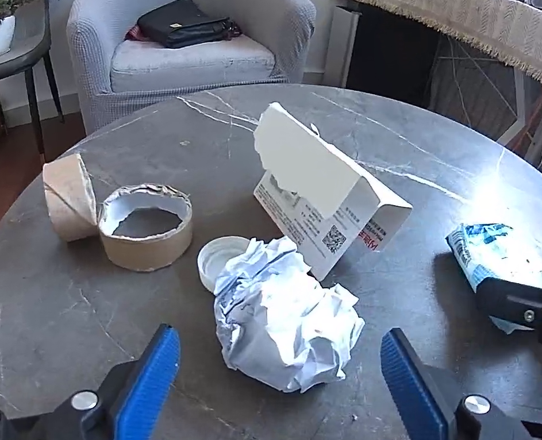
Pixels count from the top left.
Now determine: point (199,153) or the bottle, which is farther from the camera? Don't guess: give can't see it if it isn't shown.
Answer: can't see it
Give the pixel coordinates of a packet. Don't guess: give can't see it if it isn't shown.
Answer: (488,251)
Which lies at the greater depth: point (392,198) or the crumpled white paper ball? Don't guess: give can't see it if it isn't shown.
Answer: point (392,198)
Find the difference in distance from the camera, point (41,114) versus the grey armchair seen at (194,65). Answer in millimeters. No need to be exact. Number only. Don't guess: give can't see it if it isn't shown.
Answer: 453
